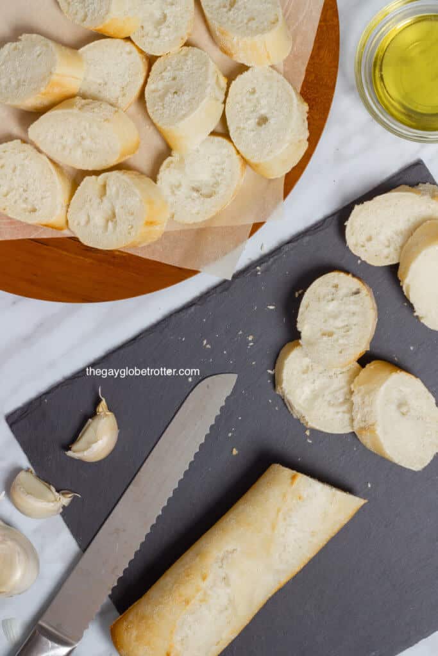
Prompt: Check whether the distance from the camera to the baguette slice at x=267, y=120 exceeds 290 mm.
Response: yes

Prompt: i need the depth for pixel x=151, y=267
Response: about 577 mm

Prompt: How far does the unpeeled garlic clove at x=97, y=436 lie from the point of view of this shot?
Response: about 600 mm

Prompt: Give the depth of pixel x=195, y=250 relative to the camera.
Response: about 571 mm

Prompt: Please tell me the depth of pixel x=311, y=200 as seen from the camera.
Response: about 593 mm

